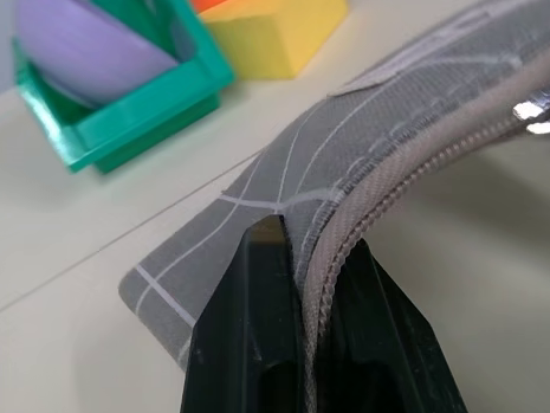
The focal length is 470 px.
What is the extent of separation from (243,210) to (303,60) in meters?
0.25

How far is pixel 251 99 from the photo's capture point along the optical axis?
34.3cm

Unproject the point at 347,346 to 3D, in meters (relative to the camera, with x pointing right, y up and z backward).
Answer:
(0.009, -0.018, -0.061)

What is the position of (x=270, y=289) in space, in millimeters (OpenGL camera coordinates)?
(-1, -11, -65)

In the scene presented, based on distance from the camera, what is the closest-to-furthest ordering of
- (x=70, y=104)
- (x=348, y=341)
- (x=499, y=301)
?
(x=348, y=341) → (x=499, y=301) → (x=70, y=104)

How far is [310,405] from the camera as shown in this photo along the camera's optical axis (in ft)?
0.21

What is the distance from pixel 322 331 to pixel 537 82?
48 mm

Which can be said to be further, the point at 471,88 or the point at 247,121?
the point at 247,121

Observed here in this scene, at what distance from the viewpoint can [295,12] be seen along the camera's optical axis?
32.5cm

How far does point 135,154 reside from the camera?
33.1cm

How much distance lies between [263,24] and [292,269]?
0.28 m

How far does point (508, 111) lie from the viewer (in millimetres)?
70

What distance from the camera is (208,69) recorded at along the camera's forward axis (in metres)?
0.30

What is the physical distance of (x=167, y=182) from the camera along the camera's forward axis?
0.30m

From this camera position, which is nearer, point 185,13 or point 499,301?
point 499,301

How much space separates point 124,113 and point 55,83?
5.4cm

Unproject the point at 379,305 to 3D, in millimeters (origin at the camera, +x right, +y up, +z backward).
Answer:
(14, -13, -64)

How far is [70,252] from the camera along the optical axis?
11.13 inches

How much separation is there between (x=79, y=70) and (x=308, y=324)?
0.906 ft

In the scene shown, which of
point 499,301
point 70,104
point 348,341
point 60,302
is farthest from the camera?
point 70,104

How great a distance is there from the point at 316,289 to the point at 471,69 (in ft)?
0.14

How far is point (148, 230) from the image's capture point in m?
0.28

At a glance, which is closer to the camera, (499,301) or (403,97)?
(403,97)
